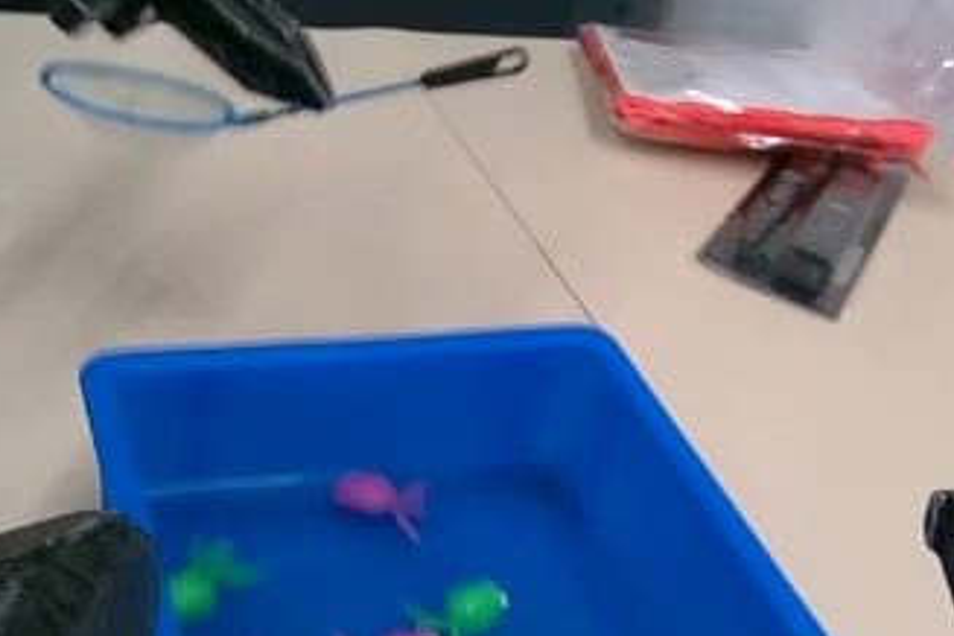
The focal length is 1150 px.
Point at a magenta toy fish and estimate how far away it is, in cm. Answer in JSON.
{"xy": [369, 494], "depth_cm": 40.7}
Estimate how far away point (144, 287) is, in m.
0.510
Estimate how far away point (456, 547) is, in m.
0.406
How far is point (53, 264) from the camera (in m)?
0.512
